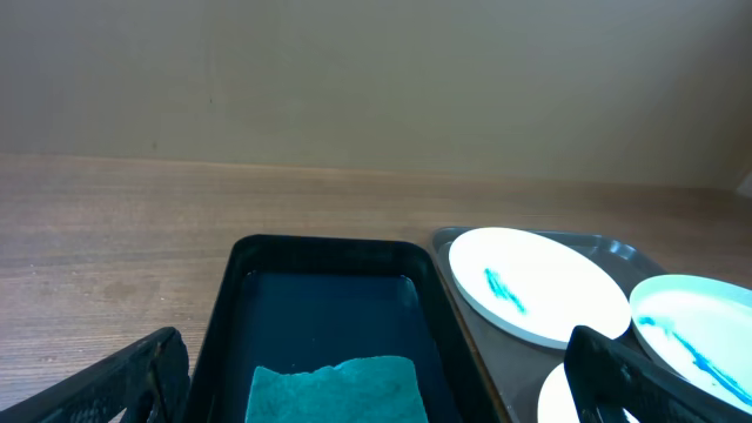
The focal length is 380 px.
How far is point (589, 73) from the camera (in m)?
0.635
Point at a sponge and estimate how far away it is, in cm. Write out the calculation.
Location: (335, 391)
Endpoints: (250, 388), (417, 388)
Size in the image = 417 - 250 = 167 px
True size ≈ 10.8 cm
Distance from the camera = focal length * true size / size in the image = 380 * 10.8 / 167 = 24.6 cm
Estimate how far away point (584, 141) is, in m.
0.706
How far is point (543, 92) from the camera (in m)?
0.637
